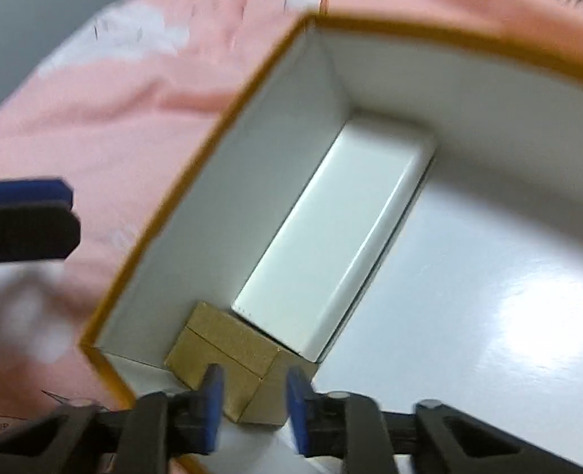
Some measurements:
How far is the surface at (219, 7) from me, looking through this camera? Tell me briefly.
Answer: The surface at (219, 7) sits about 42.4 centimetres away.
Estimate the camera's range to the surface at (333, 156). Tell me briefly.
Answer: The surface at (333, 156) sits about 26.1 centimetres away.
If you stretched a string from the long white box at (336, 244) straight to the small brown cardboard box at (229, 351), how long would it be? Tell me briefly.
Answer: About 8.4 centimetres, straight-line.
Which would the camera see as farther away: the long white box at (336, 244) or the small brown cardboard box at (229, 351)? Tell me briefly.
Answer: The long white box lies farther out.
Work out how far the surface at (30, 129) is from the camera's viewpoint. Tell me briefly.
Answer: It's 30.7 centimetres away.
